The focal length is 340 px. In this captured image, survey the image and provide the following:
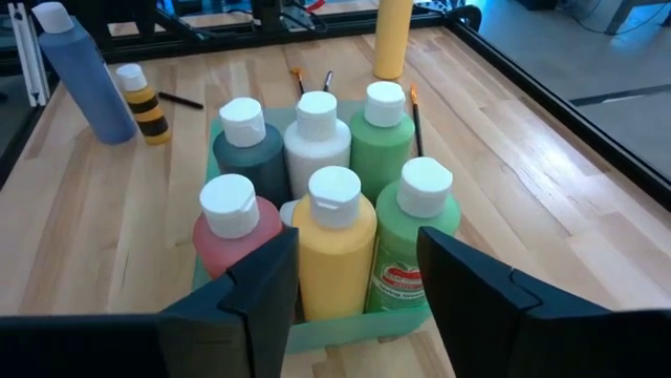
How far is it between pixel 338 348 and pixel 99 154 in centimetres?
38.5

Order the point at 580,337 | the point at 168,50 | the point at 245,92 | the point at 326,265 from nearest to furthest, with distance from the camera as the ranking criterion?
the point at 580,337, the point at 326,265, the point at 245,92, the point at 168,50

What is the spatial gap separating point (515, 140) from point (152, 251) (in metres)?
0.46

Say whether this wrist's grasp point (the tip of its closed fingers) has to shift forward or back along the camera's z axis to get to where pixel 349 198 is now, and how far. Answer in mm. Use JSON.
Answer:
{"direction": "forward", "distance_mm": 60}

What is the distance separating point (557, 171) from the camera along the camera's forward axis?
0.42 m

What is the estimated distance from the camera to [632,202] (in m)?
0.38

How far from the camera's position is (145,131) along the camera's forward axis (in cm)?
43.2

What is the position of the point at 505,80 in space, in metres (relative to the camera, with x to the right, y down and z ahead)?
(0.287, -0.176, 0.566)

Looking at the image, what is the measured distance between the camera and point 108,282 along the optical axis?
314 millimetres

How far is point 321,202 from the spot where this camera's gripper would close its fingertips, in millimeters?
66

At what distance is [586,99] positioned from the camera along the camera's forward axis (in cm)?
206.0

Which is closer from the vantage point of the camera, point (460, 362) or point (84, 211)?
point (460, 362)

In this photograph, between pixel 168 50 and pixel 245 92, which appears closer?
pixel 245 92

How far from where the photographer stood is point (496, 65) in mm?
595

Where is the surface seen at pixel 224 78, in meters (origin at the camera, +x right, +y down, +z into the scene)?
(-0.181, -0.179, 0.566)

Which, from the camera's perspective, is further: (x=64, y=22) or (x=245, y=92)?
(x=245, y=92)

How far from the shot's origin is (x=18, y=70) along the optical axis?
56.3 centimetres

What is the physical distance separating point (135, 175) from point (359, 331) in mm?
325

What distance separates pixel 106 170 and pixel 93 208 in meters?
0.06

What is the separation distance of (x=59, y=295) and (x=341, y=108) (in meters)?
0.33

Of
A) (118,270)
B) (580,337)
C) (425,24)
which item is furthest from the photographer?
(425,24)

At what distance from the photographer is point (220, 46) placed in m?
0.63

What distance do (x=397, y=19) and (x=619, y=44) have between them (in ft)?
9.90

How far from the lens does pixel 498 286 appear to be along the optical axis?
0.224 feet

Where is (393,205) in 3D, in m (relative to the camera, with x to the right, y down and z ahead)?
(0.035, 0.011, 0.198)

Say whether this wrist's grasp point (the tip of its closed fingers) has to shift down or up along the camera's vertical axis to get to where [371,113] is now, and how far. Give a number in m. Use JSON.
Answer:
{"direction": "up", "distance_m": 0.069}

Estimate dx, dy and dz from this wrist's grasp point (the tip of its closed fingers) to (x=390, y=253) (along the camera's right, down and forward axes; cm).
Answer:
(2.3, 2.1, 9.4)
